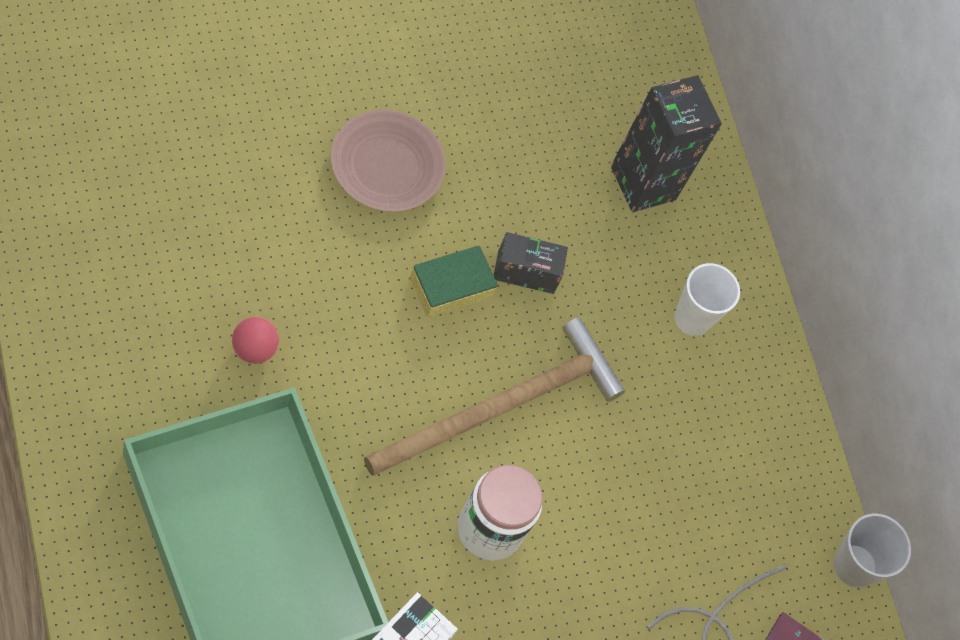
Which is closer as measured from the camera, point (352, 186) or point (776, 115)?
point (352, 186)

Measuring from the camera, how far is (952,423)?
2.559 m

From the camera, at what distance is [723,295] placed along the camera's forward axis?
2.535 m

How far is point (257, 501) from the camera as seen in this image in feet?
7.731

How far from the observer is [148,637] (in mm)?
2268

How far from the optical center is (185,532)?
232.4 centimetres

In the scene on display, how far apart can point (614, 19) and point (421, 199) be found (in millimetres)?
415

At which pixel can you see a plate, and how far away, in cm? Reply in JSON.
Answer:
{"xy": [388, 160], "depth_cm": 258.0}

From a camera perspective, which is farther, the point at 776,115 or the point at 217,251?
the point at 776,115

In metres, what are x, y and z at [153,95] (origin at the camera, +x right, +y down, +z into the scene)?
(-0.417, -0.287, 2.558)

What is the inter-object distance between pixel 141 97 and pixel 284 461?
0.523 m

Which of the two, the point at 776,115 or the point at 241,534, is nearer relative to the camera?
the point at 241,534

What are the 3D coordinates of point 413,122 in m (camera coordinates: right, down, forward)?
(-0.086, -0.256, 2.594)

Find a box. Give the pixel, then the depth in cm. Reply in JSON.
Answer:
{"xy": [530, 263], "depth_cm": 250.0}

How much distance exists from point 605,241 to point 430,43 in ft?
1.180

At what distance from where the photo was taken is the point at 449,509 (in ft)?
7.880

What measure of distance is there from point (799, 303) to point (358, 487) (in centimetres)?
85.8

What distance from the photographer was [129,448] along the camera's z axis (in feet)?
7.571

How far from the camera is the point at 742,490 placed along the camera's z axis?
8.159ft
